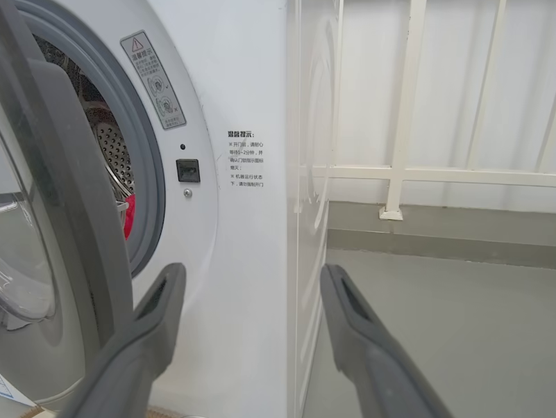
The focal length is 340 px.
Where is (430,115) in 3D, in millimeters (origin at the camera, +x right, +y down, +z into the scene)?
(452, -277, 1064)

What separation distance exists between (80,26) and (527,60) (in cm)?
109.8

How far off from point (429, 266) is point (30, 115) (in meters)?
1.014

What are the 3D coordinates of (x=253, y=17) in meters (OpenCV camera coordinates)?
(-0.018, -0.135, 0.240)

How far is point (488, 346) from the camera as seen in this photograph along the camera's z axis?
0.710 m

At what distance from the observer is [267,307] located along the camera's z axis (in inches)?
13.19

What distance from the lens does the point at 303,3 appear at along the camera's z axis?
27.5 cm

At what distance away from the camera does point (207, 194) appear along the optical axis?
0.320 meters

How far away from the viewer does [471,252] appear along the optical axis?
3.285ft

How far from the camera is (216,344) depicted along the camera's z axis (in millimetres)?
369

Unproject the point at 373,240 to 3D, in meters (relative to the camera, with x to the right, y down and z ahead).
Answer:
(0.286, 0.097, 1.064)

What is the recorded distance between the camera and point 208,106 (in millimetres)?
270

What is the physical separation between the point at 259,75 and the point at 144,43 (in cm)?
11.0

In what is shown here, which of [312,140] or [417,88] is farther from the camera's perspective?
[417,88]

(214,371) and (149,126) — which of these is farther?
(214,371)

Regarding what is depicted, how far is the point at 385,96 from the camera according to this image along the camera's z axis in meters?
1.054

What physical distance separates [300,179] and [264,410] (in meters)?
0.274

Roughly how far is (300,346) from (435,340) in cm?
43.0

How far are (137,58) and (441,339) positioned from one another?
0.755 m

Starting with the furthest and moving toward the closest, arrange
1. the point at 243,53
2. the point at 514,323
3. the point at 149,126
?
1. the point at 514,323
2. the point at 149,126
3. the point at 243,53

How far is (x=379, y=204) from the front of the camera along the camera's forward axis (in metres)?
1.199

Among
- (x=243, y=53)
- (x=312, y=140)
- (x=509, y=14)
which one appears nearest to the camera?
(x=243, y=53)

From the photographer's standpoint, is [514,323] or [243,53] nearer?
[243,53]
